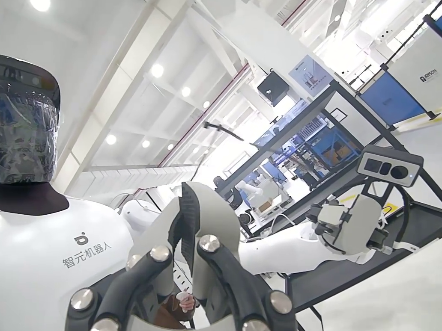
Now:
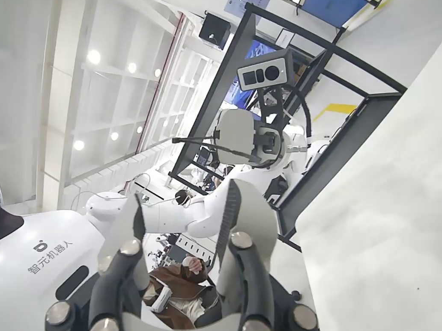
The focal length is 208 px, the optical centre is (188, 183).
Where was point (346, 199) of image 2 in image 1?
[390, 305]
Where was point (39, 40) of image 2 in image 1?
[117, 39]
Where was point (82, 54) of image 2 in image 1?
[149, 64]
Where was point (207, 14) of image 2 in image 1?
[271, 71]
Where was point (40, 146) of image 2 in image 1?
[78, 128]
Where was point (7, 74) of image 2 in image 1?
[78, 56]
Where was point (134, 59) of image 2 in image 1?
[190, 85]
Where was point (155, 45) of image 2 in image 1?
[213, 80]
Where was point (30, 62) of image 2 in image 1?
[102, 54]
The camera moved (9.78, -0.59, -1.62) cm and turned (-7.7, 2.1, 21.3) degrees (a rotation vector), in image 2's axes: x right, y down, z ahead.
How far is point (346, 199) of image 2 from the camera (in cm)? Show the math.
Same point in image 1: (390, 305)
Lens distortion: too large to triangulate
Estimated depth ≈ 41.6 cm
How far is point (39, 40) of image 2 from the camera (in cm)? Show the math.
Same point in image 1: (117, 39)
Lens distortion: too large to triangulate
Estimated depth ≈ 265.6 cm
